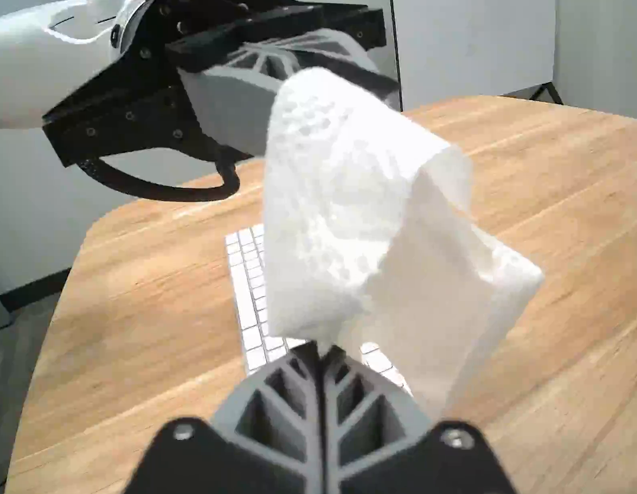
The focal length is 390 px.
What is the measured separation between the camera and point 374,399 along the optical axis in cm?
8.8

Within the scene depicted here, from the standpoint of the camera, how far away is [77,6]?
0.766 feet

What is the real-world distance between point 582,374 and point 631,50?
259.2 cm

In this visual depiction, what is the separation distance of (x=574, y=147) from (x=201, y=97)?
2.161 feet

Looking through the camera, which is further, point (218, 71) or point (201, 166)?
point (201, 166)

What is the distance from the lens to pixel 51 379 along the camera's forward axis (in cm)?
35.6

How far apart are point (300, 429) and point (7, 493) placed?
1.110 feet

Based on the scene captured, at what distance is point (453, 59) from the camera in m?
2.023

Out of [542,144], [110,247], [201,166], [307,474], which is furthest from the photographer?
[201,166]

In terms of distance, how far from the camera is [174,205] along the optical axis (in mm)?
659

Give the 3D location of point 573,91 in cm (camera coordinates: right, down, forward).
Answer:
(167.2, -101.7, 234.8)

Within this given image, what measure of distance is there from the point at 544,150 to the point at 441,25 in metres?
1.660

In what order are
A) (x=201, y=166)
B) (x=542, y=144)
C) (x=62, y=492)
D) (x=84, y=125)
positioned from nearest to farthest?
(x=84, y=125), (x=62, y=492), (x=542, y=144), (x=201, y=166)

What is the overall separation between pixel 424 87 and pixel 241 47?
2.142 metres

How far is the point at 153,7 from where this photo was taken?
135 mm

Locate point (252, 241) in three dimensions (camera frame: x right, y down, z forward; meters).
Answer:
(-0.085, -0.008, 0.501)

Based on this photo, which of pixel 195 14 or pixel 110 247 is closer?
pixel 195 14

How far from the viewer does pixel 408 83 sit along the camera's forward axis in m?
1.976

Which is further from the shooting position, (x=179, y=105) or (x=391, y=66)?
(x=391, y=66)

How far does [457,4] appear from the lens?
6.187 ft

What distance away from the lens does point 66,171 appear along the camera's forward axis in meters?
1.702

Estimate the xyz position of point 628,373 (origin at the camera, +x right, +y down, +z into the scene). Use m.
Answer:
(0.231, 0.094, 0.258)

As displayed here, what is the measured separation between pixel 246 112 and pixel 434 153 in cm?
6.2
